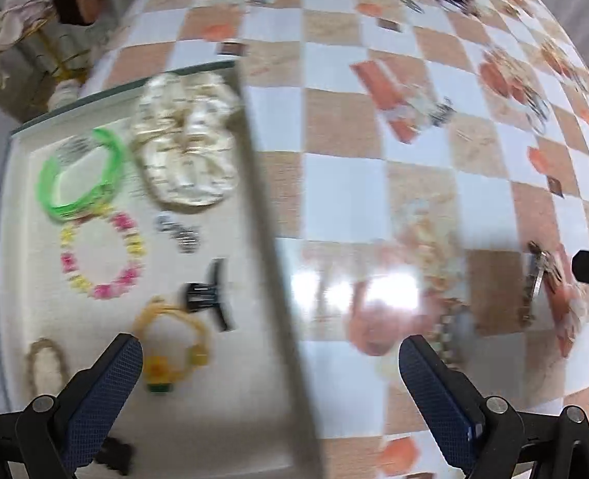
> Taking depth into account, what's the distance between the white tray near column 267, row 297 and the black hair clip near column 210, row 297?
approx. 36 mm
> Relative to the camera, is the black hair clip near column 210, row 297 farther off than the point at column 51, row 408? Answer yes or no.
yes
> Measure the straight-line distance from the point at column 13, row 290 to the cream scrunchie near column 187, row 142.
approx. 180 mm
